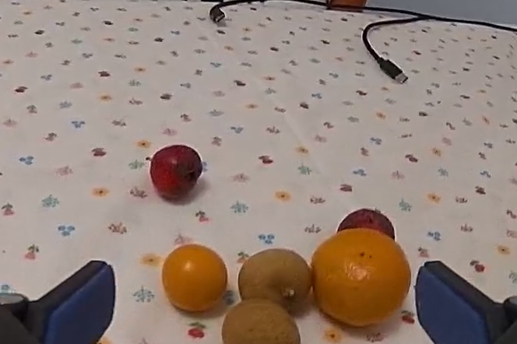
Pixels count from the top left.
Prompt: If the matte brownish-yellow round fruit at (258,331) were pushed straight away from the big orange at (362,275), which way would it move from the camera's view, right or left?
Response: Left.

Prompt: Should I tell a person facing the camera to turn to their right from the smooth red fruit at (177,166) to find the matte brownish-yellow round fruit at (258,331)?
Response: No.

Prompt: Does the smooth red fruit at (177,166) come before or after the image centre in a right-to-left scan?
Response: After.

